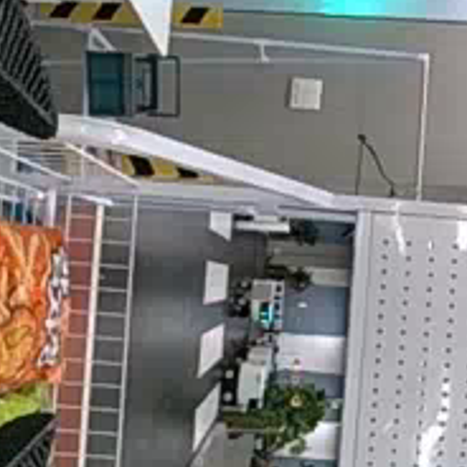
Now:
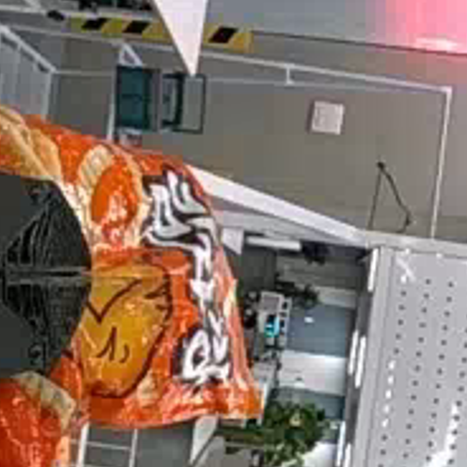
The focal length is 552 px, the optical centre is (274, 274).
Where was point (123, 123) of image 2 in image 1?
[97, 110]
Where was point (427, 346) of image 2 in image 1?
[412, 309]
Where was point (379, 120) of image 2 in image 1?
[358, 92]
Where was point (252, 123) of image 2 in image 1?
[230, 103]
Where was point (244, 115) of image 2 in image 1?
[222, 96]
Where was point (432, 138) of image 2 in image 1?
[413, 107]
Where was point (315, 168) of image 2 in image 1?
[297, 146]
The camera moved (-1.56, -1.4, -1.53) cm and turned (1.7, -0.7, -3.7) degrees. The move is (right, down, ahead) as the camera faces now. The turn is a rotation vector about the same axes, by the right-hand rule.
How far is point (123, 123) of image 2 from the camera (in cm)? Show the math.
In image 1: (97, 110)
Lens distortion: small
With the camera's turn undone = (97, 110) rotated by (-1.7, 0.7, 3.7) degrees = (116, 118)
Disparity in x = 116 − 123 = -7 px, too small to triangulate
Depth ≈ 175.7 cm
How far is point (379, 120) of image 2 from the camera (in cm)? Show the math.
In image 1: (358, 92)
Lens distortion: small
With the camera's turn undone = (358, 92) rotated by (-1.7, 0.7, 3.7) degrees = (375, 116)
Disparity in x = 375 − 379 = -4 px, too small to triangulate
Depth ≈ 224.9 cm
